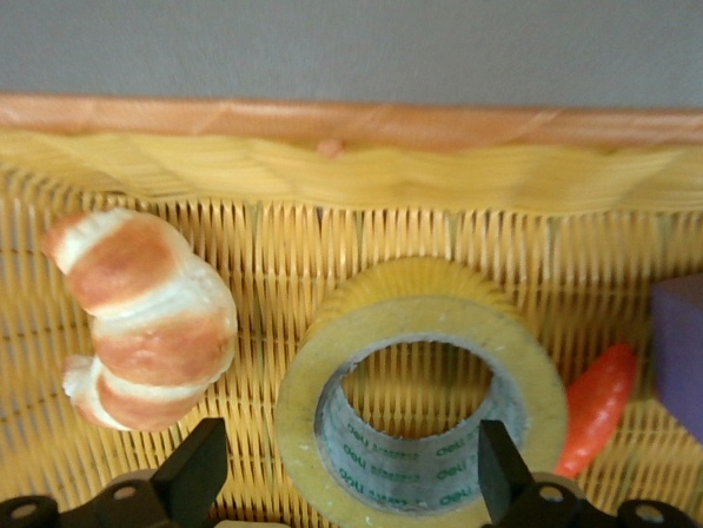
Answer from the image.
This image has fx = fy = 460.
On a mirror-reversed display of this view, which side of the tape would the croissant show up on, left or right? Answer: right
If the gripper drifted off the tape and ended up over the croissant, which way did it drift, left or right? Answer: left
